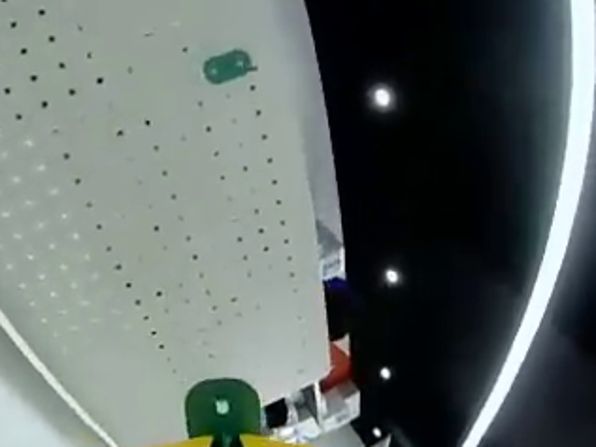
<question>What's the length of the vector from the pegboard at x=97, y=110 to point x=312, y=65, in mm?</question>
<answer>~2967 millimeters</answer>
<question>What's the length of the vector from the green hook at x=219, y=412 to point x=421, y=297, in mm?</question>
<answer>~3507 millimeters</answer>
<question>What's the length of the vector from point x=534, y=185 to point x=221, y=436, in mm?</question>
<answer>~2542 millimeters</answer>
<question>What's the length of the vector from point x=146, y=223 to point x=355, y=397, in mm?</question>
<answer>~5143 millimeters</answer>
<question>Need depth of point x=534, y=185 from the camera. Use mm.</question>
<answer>~2142 millimeters</answer>
